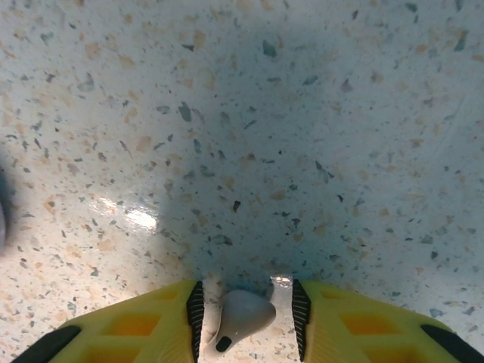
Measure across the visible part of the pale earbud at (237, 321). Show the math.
True size ≈ 1.3 cm
Endpoints: (223, 297), (246, 336)
Apparent size = sqrt((246 - 223)^2 + (336 - 297)^2) = 45 px
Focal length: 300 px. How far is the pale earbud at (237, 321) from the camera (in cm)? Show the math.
Distance from the camera = focal length * true size / apparent size = 300 * 1.3 / 45 = 8.7 cm
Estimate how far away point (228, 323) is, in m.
0.085
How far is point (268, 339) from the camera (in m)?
0.100
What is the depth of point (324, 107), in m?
0.076
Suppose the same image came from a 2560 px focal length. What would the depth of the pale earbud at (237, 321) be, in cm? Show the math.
Distance from the camera = focal length * true size / apparent size = 2560 * 1.3 / 45 = 74.0 cm
